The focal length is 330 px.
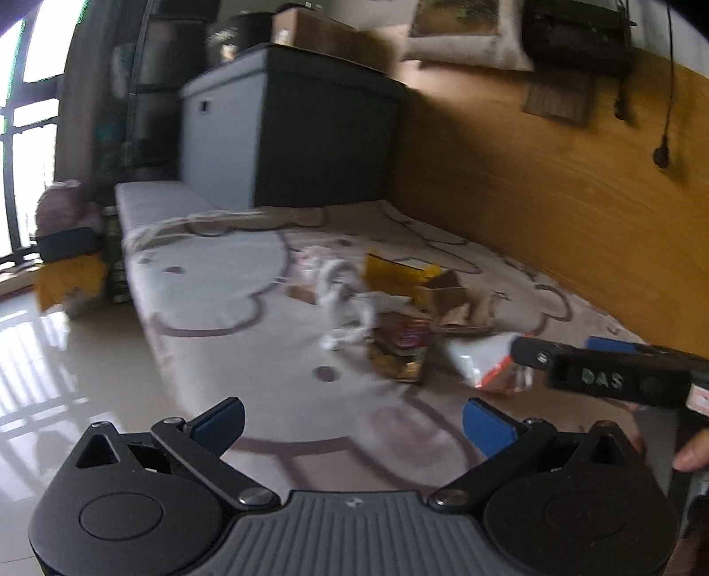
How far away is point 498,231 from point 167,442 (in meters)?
0.679

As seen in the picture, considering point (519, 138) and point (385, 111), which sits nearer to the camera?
point (519, 138)

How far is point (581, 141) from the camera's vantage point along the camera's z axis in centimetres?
42.3

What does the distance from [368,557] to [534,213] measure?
0.659 metres

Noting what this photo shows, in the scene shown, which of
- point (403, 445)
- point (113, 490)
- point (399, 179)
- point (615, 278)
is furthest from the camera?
point (399, 179)

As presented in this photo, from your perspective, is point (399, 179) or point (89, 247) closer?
point (399, 179)

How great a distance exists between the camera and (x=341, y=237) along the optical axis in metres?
0.596

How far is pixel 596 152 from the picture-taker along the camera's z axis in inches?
16.13

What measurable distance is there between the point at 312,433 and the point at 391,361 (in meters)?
0.100

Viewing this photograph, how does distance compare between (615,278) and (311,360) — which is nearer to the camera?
(311,360)

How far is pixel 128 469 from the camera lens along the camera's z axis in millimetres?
60

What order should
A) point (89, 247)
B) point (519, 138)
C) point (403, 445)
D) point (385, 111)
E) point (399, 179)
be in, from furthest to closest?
point (89, 247) → point (399, 179) → point (385, 111) → point (519, 138) → point (403, 445)

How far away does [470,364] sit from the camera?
0.959 feet

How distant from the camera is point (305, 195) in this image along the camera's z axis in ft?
2.130

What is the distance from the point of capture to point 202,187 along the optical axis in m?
0.798

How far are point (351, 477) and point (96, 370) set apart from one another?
1138 mm

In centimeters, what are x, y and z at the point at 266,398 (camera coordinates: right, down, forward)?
(-6.7, 5.7, 24.3)

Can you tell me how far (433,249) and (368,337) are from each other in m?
0.396

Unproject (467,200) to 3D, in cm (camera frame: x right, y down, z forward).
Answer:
(24.4, -26.3, 64.7)

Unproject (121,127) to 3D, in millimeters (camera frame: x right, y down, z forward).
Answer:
(-1128, -951, 1097)

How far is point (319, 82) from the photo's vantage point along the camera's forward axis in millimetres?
517

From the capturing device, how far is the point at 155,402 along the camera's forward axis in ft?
2.793

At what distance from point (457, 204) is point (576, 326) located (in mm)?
370
